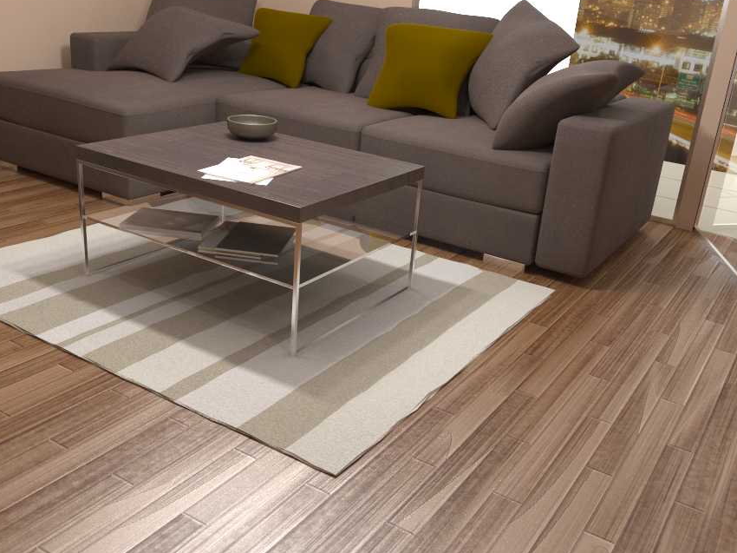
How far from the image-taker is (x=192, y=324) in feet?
9.57

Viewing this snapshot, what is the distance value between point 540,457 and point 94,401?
4.50 feet

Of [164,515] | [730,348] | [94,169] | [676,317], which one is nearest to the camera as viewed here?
[164,515]

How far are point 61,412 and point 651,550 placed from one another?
170 cm

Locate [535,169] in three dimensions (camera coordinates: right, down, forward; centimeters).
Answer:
(77, -49, 351)

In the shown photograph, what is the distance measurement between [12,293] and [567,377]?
2.15 meters

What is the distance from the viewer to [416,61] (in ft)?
14.1

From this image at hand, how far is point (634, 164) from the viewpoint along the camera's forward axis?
3.75 m

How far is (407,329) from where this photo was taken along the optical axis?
301cm

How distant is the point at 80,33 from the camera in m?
4.97

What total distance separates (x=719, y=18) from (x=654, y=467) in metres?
3.03

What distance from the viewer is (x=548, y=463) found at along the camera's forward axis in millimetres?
2261

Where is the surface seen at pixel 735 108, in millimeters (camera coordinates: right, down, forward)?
(2012, -922, 4177)

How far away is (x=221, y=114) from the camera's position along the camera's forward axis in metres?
4.45

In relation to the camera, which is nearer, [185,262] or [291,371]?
[291,371]

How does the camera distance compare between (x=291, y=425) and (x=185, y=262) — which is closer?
(x=291, y=425)

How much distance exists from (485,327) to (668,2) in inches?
99.4

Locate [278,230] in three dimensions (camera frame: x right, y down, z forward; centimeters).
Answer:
(-36, -19, 313)

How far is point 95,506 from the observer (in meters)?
1.94

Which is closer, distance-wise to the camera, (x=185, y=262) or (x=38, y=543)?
(x=38, y=543)

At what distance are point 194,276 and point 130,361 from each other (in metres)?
0.78

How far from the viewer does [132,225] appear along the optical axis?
306 centimetres

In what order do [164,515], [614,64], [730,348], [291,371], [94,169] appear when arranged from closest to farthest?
[164,515] < [291,371] < [730,348] < [614,64] < [94,169]
